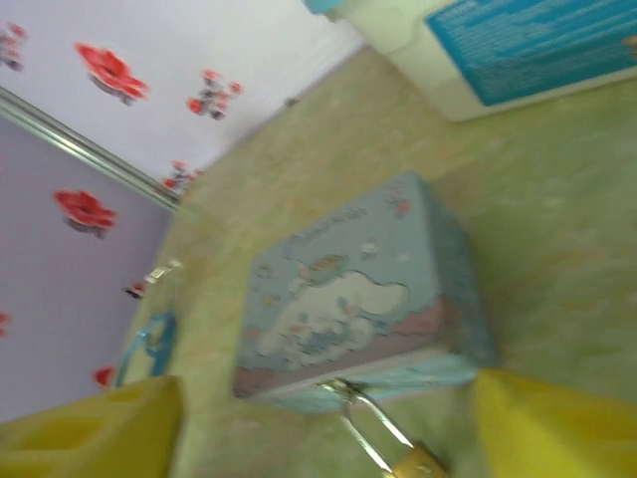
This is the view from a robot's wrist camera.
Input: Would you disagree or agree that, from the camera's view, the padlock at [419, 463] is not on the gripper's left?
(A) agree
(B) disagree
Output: A
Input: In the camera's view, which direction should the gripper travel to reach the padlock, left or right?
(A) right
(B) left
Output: A
